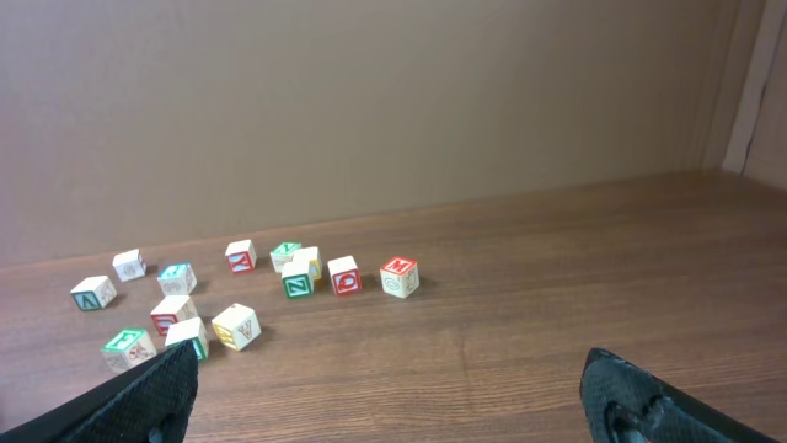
<question>For a vector drawn from the bee-and-Y cube near (94, 293) to the animal cube near (236, 325) in image coordinates, does its horizontal component point right or left?
Options: right | left</question>
<answer>right</answer>
<question>If the animal cube near (236, 325) were knocked directly away from the bee-and-Y cube near (94, 293), would it slide toward the right or left edge of the picture?
Options: left | right</question>
<answer>right</answer>
